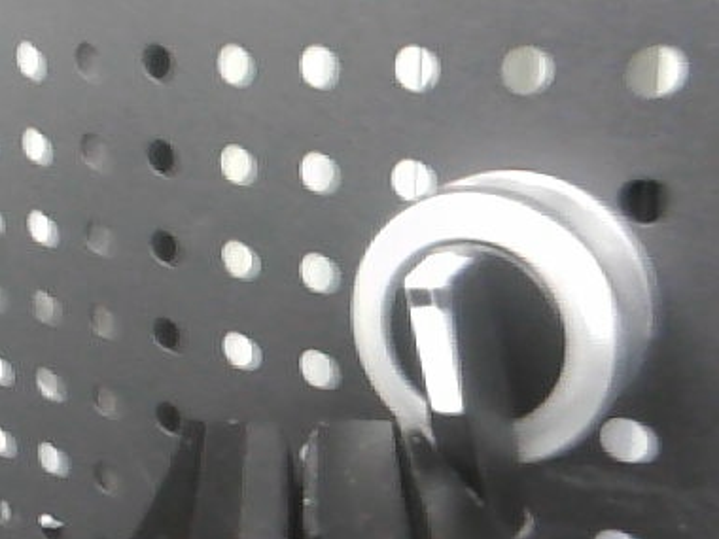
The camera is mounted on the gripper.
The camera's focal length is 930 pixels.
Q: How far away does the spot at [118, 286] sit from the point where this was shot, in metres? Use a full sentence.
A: The z-distance from the camera to the spot at [118, 286] is 0.177 m.
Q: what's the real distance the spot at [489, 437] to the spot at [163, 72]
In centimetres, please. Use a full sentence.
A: The spot at [489, 437] and the spot at [163, 72] are 8.6 cm apart.
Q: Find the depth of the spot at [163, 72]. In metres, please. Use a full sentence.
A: The spot at [163, 72] has a depth from the camera of 0.163 m.
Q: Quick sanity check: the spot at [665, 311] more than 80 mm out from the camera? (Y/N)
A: Y
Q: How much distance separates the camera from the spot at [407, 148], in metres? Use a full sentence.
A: The distance between the lens and the spot at [407, 148] is 0.143 m.
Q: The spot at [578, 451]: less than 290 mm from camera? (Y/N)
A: Y
